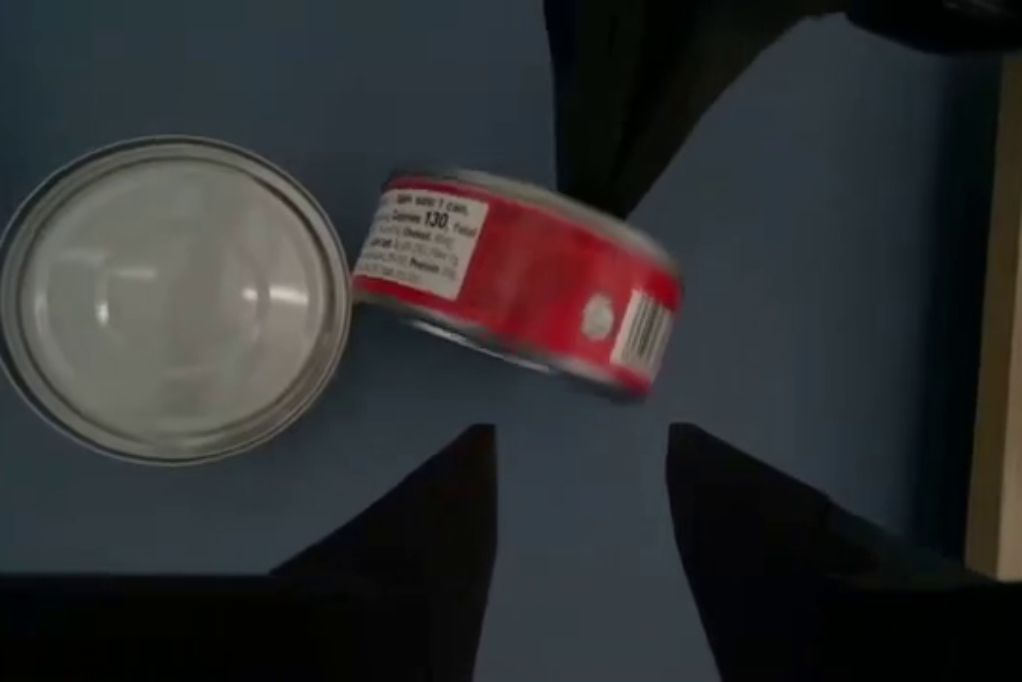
camera depth of the red-sided can at (525, 275)	11.4 cm
camera depth of the barcode label at (642, 338)	12.1 cm
camera depth of the plain silver-topped can at (171, 281)	15.8 cm
the red-sided can at (525, 275) - width	3.2 cm
est. distance the red-sided can at (525, 275) to the barcode label at (642, 338)	2.7 cm
the red-sided can at (525, 275) long side	6.4 cm
